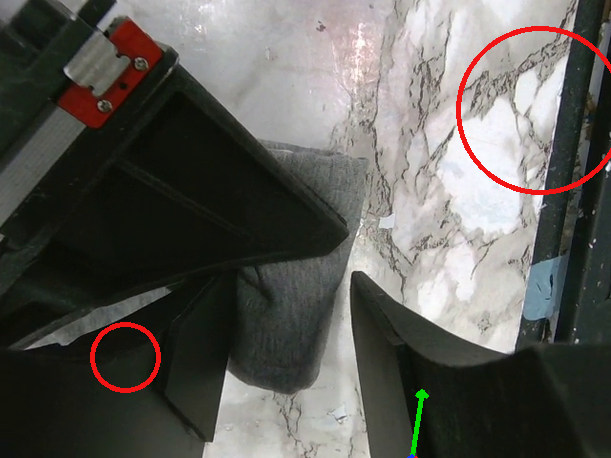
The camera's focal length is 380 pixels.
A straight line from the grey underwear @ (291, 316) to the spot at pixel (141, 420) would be 6.8 cm long.
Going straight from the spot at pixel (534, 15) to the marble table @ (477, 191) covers 7.4 cm.
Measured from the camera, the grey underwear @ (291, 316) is 13.3 cm away.
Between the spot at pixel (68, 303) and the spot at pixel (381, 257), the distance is 11.7 cm.
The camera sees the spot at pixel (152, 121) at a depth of 8.4 cm.
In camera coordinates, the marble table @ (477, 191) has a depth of 16.3 cm.
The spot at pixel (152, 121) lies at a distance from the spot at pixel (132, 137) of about 1.0 cm.
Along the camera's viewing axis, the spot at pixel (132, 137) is 7.5 cm out.
